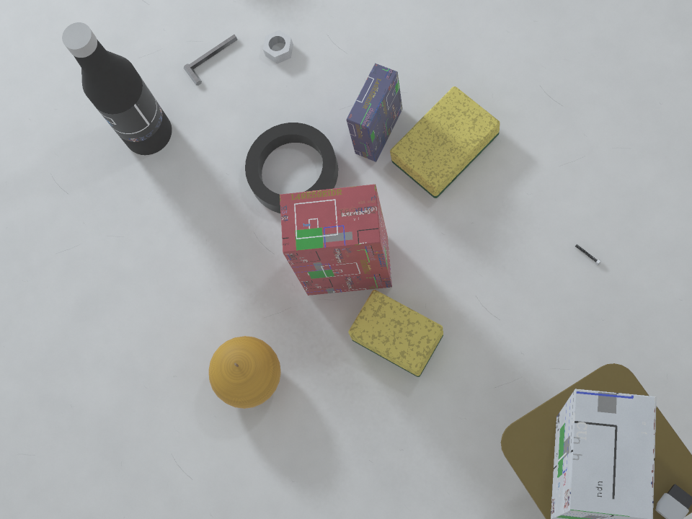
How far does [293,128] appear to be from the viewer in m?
1.143

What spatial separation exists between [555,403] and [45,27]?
2.608 ft

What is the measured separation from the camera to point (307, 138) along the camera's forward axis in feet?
3.733

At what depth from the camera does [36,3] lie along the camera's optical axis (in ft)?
4.142

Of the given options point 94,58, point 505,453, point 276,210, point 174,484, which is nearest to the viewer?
point 505,453

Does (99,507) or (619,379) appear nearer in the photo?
(619,379)

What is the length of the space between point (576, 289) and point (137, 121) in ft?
1.713

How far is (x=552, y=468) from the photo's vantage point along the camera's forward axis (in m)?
0.904

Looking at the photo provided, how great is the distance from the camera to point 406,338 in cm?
104.1

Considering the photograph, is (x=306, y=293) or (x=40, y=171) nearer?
(x=306, y=293)

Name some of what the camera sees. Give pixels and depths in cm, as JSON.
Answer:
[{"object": "sponge", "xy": [396, 333], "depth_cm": 104.4}]

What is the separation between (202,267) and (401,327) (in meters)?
0.248

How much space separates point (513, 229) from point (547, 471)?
0.993 ft

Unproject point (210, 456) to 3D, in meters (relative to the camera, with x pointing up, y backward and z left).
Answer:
(-0.214, -1.066, 0.147)

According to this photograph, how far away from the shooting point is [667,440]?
0.899 meters

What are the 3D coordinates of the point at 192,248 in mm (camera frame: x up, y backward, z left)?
(13, -1139, 179)

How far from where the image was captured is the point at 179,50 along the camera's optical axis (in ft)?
3.997

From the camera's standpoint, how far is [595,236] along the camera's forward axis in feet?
3.573
